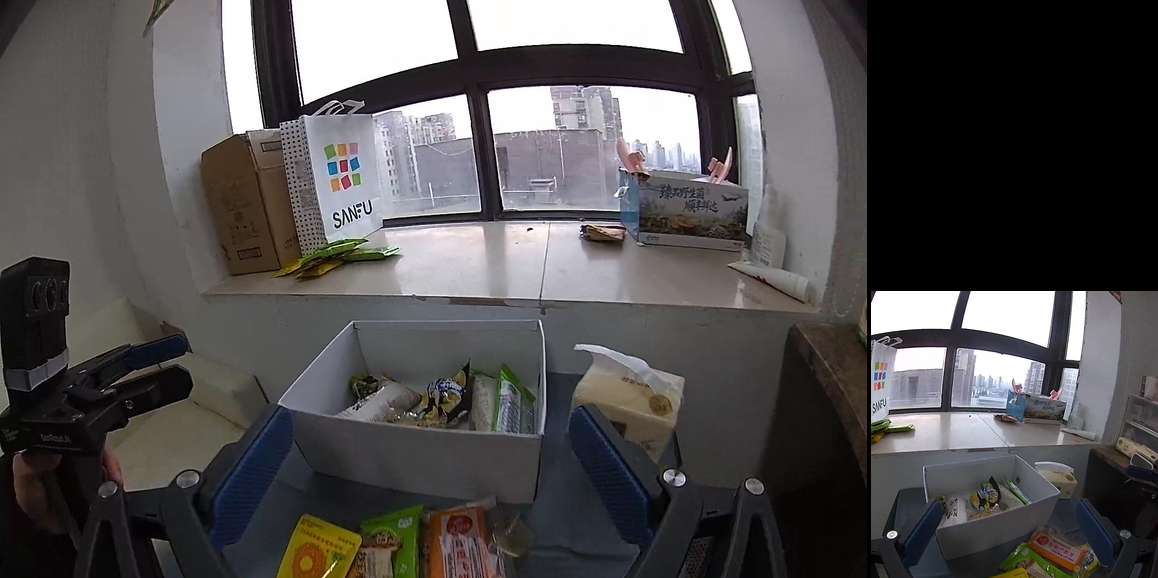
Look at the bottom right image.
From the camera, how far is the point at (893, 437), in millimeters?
461 mm.

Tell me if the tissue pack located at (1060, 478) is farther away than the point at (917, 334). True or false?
False.

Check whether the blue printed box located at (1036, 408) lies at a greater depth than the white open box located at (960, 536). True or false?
True.

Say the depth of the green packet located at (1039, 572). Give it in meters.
0.212 m.

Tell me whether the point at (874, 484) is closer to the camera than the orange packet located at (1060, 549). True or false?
False.

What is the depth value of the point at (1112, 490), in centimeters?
116.3 cm.

